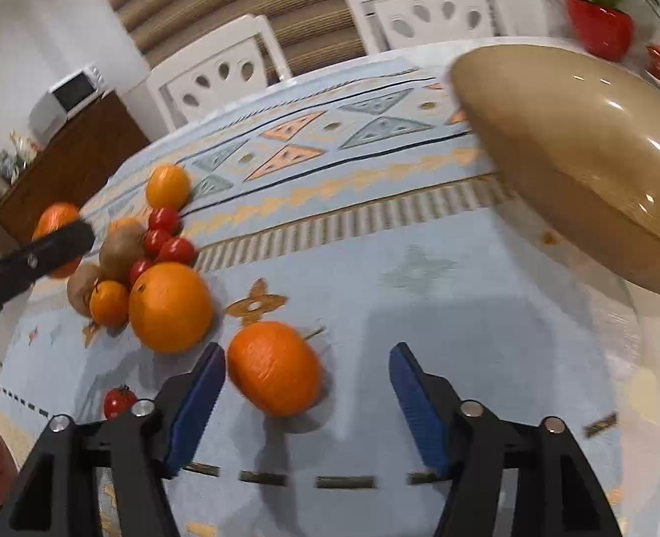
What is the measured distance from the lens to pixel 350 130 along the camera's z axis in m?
0.276

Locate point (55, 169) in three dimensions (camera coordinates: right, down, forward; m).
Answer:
(-1.297, -0.483, 0.972)

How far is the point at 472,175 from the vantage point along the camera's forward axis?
19.4cm

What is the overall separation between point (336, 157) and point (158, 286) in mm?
182

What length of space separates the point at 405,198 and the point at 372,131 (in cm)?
10.1

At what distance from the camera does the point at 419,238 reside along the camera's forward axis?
0.584 feet

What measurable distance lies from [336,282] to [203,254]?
0.126m

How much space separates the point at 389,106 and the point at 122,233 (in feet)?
0.958

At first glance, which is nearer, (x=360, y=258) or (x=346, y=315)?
(x=346, y=315)

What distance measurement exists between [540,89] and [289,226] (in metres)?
0.237

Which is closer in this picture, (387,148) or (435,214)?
(435,214)

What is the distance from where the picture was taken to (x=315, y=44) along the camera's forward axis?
1417 mm

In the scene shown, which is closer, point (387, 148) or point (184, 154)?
point (387, 148)

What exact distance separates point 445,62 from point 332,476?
0.509 m

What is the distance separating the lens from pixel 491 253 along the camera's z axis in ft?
0.507

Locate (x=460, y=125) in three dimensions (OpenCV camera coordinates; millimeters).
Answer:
(116, -124, 232)

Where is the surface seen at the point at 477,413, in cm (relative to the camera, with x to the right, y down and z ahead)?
(4.2, 4.0, 7.3)

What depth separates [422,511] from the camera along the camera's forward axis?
0.093m

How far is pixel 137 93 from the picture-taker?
1.519 m

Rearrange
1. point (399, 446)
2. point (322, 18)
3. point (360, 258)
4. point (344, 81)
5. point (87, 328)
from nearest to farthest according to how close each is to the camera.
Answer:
point (399, 446), point (360, 258), point (87, 328), point (344, 81), point (322, 18)

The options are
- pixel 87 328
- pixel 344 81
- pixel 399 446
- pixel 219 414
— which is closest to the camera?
pixel 399 446

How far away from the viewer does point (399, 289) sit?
0.533 ft

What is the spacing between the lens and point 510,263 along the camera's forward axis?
14.6 centimetres
